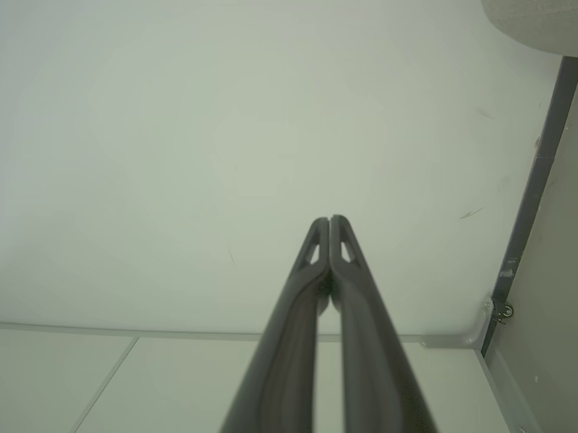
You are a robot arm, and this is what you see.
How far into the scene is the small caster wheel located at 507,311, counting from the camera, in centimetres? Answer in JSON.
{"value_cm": 85.9}
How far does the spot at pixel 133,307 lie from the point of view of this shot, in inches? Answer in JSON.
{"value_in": 43.1}
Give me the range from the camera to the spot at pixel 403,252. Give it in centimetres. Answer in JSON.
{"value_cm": 86.0}
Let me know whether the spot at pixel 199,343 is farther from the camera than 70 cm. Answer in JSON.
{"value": true}
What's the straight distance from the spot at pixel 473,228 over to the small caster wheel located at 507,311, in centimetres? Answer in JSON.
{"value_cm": 31.0}
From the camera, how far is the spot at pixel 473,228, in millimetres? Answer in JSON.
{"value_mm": 791}
